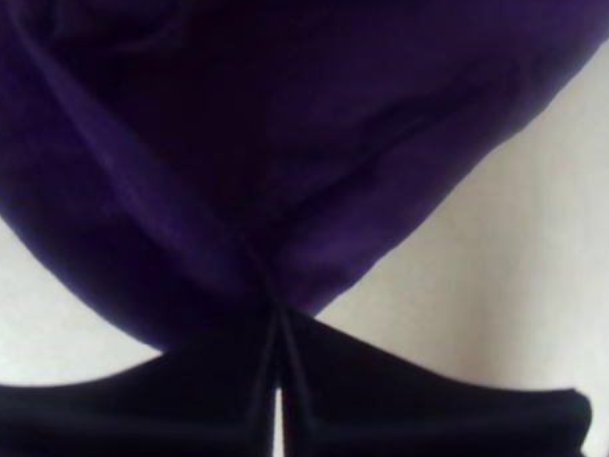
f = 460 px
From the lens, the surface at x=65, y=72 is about 4.4 in away.
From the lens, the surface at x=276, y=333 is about 3.5 in away.
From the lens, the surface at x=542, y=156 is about 7.2 in away.
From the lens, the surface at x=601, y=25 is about 8.3 in away.
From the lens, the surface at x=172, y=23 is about 4.9 in away.
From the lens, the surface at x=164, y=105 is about 4.9 in away.
